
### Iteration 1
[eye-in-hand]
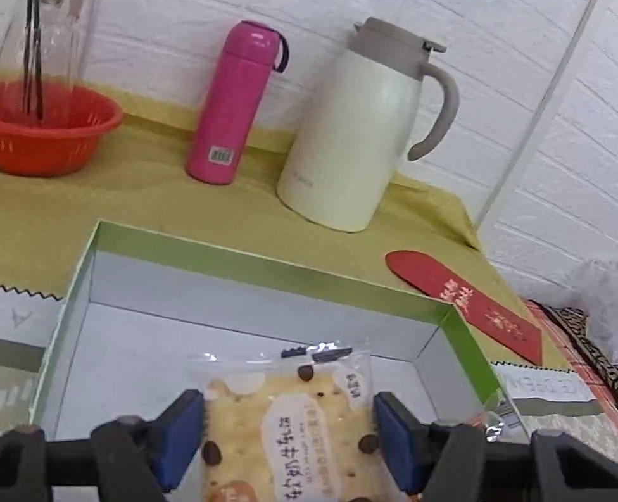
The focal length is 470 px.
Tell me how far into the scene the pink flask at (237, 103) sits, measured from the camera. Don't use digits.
fifty-three centimetres
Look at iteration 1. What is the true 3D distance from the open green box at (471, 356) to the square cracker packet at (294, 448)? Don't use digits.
twenty-four centimetres
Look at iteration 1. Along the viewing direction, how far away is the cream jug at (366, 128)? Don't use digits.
fifty-four centimetres

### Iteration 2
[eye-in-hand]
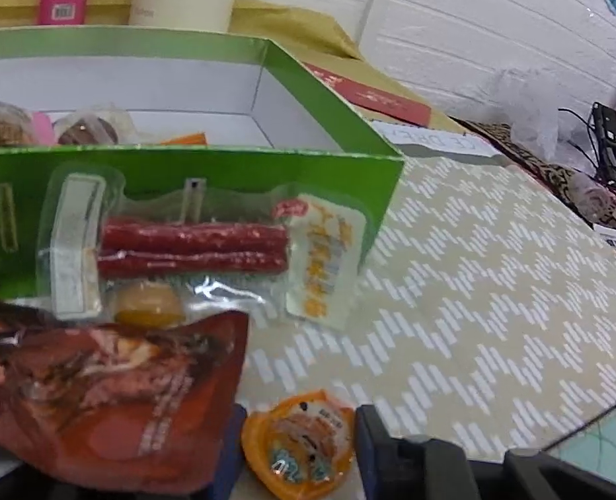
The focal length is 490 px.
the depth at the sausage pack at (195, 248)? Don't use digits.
nineteen centimetres

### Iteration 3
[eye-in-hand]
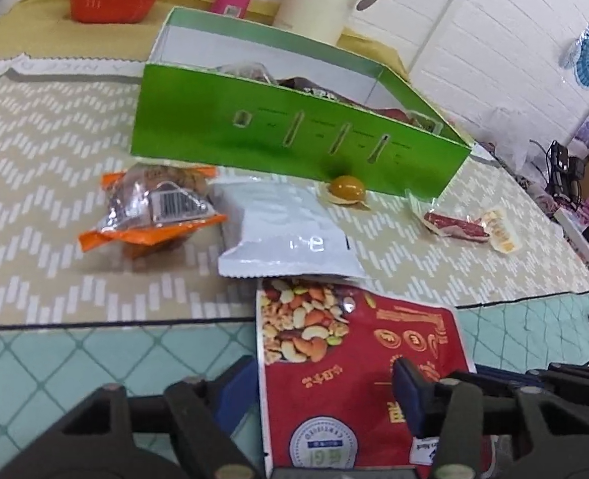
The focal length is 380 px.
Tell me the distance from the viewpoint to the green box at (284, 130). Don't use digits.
twenty-six centimetres
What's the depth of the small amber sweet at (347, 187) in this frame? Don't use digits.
twenty-eight centimetres
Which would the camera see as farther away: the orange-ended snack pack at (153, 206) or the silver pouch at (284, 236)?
the silver pouch
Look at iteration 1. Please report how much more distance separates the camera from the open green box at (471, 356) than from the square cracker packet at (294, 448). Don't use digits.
twenty centimetres
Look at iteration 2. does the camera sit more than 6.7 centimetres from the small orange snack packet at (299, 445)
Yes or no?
yes

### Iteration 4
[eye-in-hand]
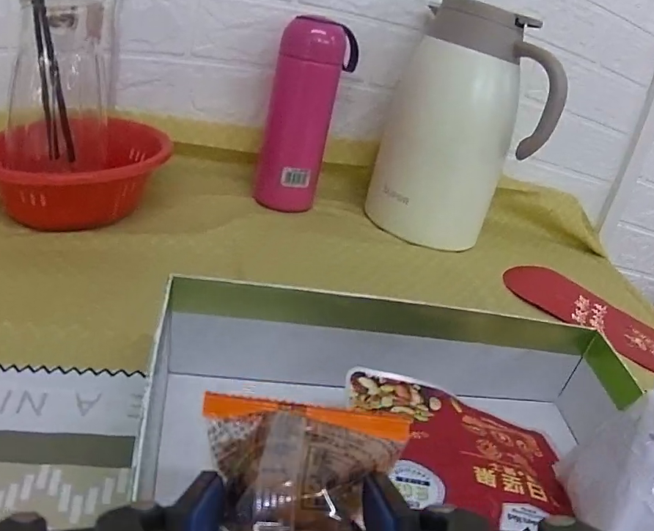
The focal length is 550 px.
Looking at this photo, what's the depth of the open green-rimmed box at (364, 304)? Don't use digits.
thirty centimetres
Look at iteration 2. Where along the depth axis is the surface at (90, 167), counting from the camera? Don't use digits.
sixteen centimetres
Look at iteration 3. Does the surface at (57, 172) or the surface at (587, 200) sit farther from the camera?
the surface at (587, 200)
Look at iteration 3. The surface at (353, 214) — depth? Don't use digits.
twenty-eight centimetres
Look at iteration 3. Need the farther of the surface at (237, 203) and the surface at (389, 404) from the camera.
the surface at (237, 203)
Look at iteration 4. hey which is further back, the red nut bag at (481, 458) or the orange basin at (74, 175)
the orange basin
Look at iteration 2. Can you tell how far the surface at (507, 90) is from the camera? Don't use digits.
ninety-six centimetres
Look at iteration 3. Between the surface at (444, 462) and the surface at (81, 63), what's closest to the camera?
the surface at (444, 462)
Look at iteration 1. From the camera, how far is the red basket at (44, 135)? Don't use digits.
thirty-eight centimetres
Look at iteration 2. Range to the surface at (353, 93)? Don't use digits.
fifty-four centimetres
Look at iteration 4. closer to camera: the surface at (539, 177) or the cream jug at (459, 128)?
the cream jug at (459, 128)
